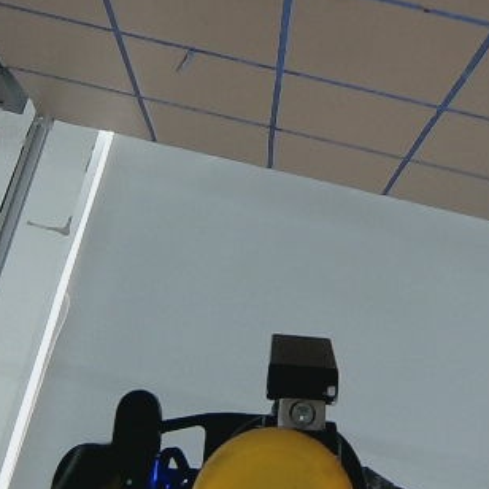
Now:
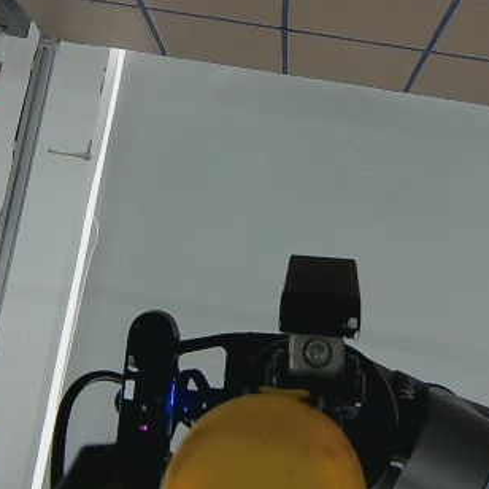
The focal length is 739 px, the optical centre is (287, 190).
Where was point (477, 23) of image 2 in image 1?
[454, 137]
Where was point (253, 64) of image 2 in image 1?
[239, 157]
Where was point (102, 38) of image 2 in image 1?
[95, 121]
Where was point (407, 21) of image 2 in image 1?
[389, 130]
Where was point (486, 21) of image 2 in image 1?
[463, 137]
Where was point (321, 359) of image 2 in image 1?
moved
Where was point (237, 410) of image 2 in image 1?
moved
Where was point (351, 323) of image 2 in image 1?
moved
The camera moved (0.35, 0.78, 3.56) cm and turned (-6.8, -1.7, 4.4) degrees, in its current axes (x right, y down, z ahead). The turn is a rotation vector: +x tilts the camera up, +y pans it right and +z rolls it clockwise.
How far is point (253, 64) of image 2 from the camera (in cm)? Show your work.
Same point in image 1: (239, 157)
Lens distortion: small
Without the rotation = (239, 157) rotated by (6.8, 1.7, -4.4) degrees = (255, 71)
Disparity in y = 71 - 64 = 7 px, too small to triangulate
Depth by eye ≈ 143.4 cm
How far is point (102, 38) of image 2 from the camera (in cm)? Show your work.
Same point in image 1: (95, 121)
Lens distortion: small
Without the rotation = (95, 121) rotated by (6.8, 1.7, -4.4) degrees = (107, 46)
Disparity in y = 46 - 38 = 8 px, too small to triangulate
Depth by eye ≈ 141.8 cm
